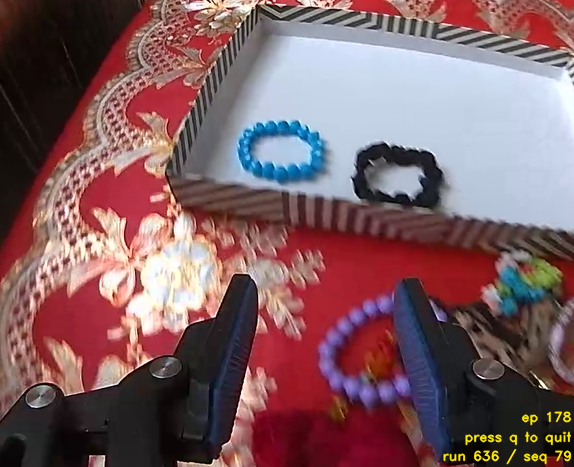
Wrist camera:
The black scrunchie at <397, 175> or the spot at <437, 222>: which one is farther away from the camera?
black scrunchie at <397, 175>
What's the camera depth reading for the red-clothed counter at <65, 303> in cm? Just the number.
26.0
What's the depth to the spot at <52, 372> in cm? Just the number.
23.5
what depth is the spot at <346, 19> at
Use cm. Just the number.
37.3
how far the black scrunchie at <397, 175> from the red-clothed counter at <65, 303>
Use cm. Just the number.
25.1
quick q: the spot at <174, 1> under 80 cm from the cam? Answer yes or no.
yes
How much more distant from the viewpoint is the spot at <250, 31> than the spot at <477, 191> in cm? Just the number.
8.3
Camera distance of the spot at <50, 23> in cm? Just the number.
44.2
